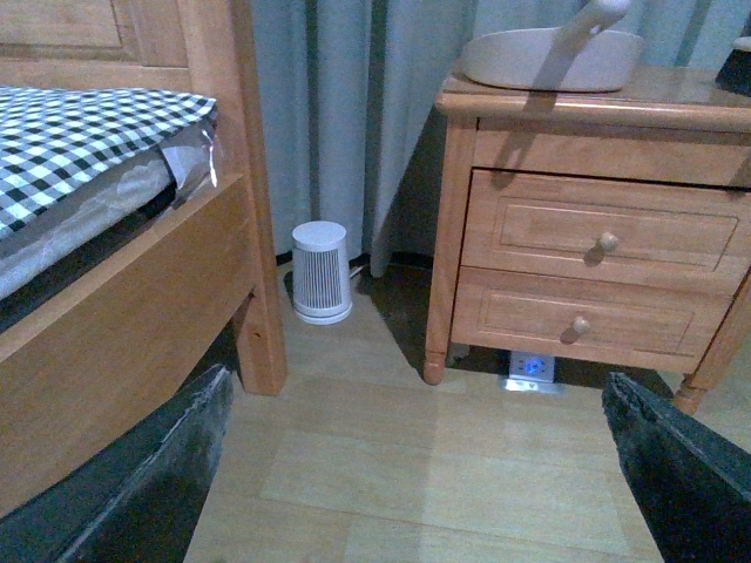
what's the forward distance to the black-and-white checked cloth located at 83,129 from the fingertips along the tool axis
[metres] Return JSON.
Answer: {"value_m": 0.306}
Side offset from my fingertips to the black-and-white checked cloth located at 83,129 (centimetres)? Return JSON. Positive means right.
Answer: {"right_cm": -24.0}
